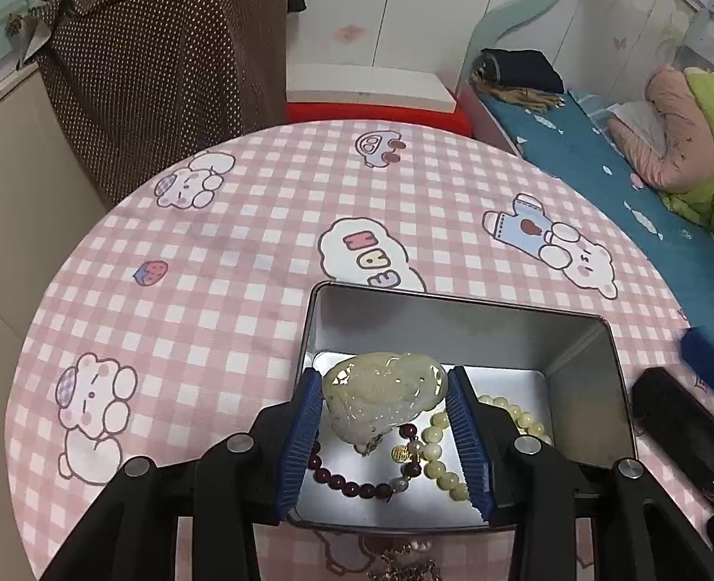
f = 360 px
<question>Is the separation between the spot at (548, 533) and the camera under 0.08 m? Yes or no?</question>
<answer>yes</answer>
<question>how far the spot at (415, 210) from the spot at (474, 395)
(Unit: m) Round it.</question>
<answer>0.20</answer>
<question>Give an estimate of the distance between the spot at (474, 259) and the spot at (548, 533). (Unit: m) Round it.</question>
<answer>0.23</answer>
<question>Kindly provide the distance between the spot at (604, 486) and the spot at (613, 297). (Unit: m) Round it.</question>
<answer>0.25</answer>
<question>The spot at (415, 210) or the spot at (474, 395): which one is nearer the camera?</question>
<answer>spot at (474, 395)</answer>
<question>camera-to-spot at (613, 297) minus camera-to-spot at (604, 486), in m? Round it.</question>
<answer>0.19</answer>
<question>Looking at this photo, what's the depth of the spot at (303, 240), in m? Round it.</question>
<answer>0.25</answer>
